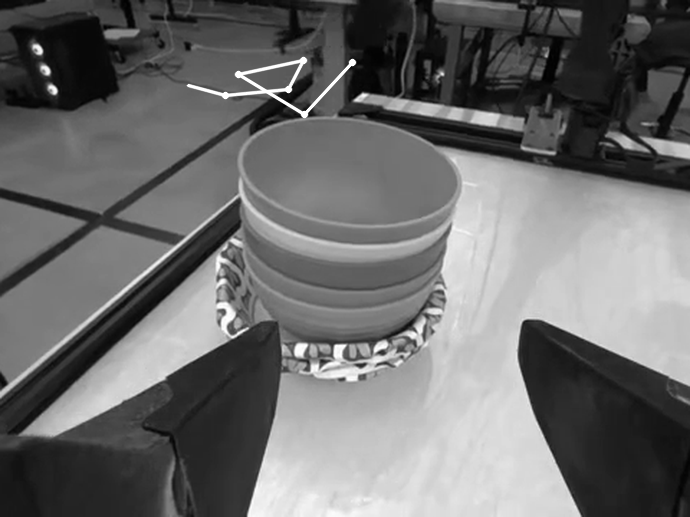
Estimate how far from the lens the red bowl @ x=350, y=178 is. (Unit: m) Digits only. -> 0.37
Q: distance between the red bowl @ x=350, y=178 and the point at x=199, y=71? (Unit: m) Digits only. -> 4.05
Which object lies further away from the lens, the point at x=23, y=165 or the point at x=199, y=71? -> point at x=199, y=71
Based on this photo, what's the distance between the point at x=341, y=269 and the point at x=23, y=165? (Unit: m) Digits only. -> 2.76
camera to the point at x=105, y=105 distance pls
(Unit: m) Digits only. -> 3.23
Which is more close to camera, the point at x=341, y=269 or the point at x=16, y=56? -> point at x=341, y=269
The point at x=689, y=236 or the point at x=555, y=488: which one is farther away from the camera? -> point at x=689, y=236
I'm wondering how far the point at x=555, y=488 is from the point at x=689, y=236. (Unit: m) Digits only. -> 0.42
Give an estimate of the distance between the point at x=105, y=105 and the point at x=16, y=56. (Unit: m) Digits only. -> 0.57
